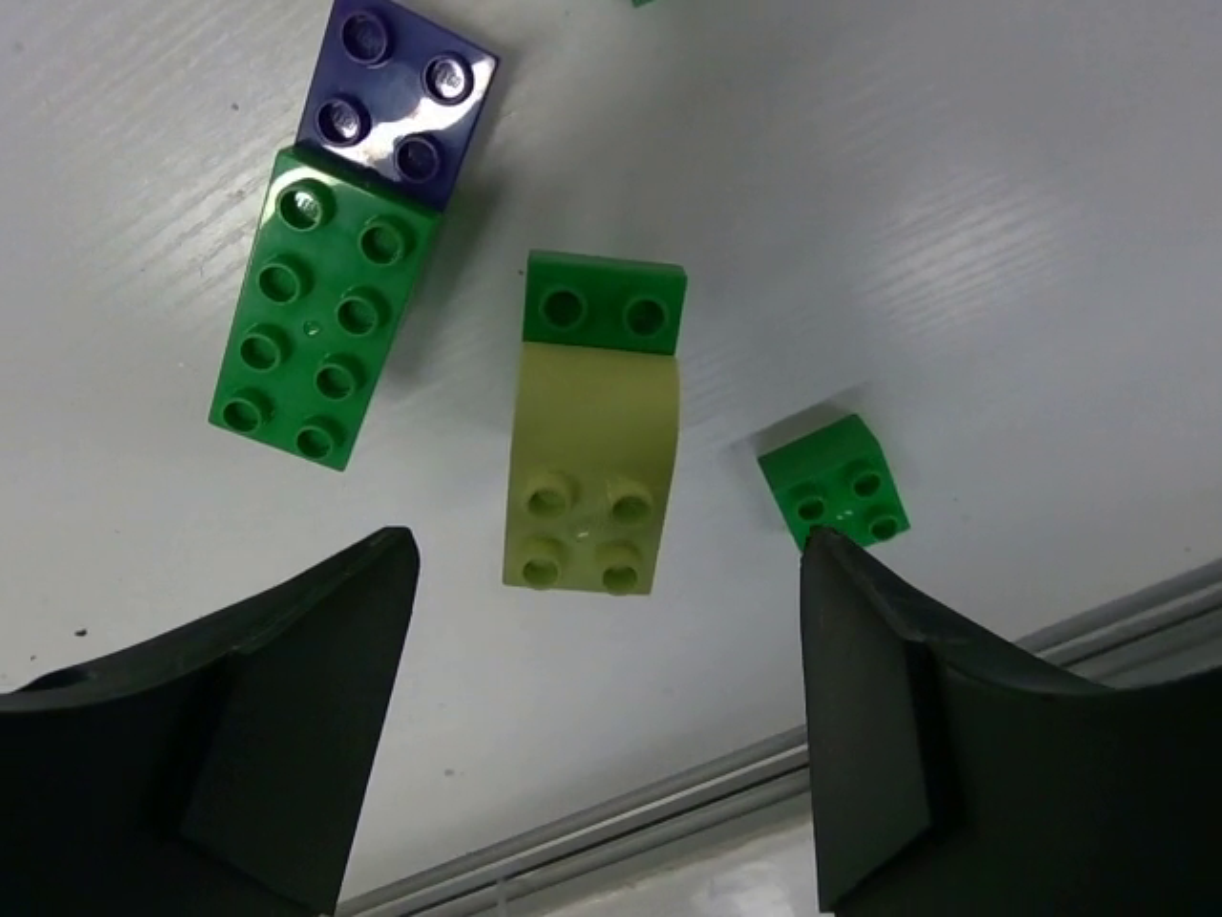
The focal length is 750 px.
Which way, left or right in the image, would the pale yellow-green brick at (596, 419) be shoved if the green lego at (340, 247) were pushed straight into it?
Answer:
right
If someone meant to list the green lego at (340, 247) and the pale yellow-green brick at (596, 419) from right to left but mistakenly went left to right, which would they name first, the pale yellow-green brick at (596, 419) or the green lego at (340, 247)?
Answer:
the green lego
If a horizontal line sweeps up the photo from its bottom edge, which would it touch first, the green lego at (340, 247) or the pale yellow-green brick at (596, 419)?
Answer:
the pale yellow-green brick
